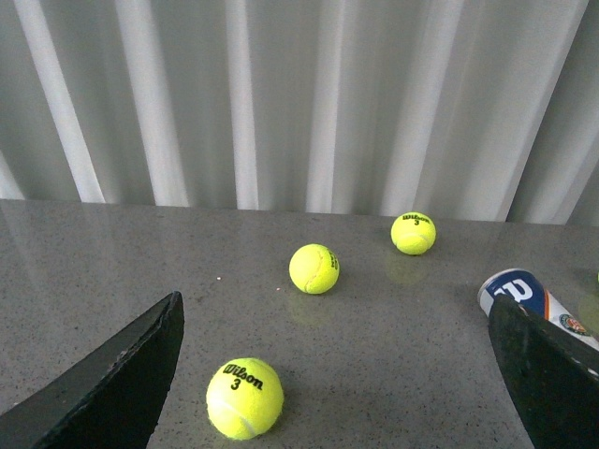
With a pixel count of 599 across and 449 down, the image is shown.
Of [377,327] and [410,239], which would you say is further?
[410,239]

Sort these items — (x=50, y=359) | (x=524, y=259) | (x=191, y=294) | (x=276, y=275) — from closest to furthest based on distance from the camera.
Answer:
(x=50, y=359) → (x=191, y=294) → (x=276, y=275) → (x=524, y=259)

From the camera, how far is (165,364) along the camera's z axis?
88 millimetres

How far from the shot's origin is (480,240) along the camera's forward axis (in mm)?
665

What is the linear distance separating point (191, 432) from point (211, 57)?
1.723ft

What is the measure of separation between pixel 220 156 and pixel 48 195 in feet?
1.214

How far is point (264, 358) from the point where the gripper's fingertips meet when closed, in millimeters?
338

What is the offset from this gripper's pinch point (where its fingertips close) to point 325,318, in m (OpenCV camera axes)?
(0.024, 0.091, 0.373)

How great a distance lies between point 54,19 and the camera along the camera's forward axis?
21.05 inches

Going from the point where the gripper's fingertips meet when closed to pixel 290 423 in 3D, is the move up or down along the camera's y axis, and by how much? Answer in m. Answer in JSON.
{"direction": "down", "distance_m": 0.160}

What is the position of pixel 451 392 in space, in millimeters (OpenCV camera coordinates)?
(160, 170, 388)

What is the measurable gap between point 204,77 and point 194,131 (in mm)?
94

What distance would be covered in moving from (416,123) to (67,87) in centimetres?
56.1

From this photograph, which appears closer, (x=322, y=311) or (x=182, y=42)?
(x=322, y=311)

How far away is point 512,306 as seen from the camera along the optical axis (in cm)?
9.2

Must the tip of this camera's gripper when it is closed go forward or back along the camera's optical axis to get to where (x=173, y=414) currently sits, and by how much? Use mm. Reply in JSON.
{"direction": "forward", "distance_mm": 250}

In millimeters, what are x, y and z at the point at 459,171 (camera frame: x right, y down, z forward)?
(294, -107, 683)

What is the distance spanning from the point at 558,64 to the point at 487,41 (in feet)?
0.360

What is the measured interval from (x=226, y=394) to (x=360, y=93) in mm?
487

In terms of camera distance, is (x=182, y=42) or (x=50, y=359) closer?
(x=50, y=359)

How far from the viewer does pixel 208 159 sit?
695 mm

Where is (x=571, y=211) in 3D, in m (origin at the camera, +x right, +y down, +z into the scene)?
(0.533, -0.036, 0.725)

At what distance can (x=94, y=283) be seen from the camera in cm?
50.8

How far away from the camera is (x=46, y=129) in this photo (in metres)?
0.662

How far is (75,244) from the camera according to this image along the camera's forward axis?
0.588 metres

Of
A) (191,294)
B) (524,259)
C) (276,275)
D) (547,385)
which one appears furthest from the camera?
(524,259)

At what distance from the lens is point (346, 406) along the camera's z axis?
36.8 cm
